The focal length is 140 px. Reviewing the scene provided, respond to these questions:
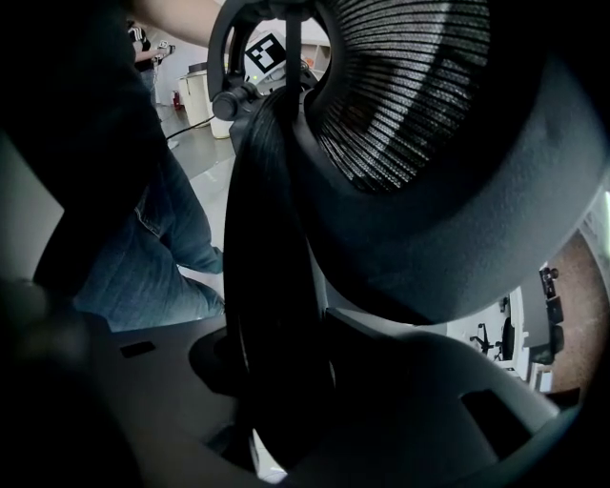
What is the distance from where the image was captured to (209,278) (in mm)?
948

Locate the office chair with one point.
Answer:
(277, 285)
